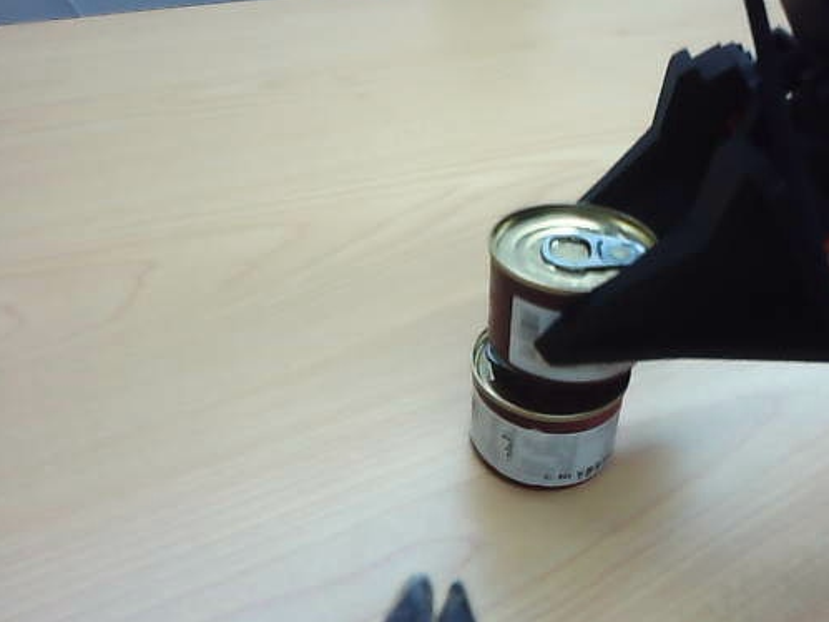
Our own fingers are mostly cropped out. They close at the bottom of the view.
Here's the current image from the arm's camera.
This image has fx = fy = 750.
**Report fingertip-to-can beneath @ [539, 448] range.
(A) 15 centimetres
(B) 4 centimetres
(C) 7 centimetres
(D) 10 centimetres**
(A)

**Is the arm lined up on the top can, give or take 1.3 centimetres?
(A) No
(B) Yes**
(A)

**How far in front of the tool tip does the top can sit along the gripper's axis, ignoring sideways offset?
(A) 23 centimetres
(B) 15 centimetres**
(B)

